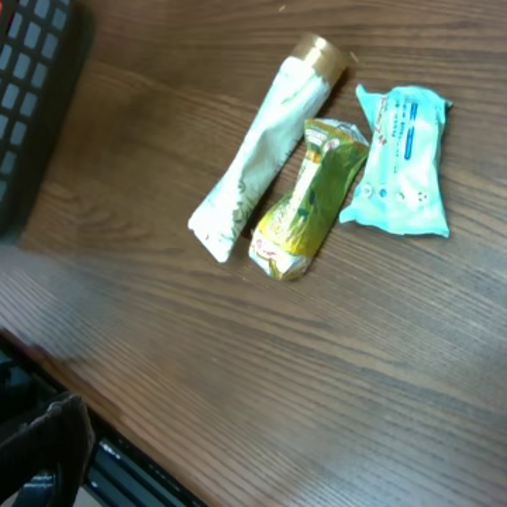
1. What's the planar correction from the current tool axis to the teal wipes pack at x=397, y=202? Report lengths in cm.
6.9 cm right; 4.3 cm down
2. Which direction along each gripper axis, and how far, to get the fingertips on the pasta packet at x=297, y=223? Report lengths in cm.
0.9 cm left; 6.2 cm down; 27.4 cm forward
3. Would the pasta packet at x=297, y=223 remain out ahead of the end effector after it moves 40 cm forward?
nope
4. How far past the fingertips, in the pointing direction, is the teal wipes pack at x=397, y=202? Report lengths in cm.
27.1 cm
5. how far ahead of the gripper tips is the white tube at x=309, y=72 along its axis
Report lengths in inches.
13.8 in
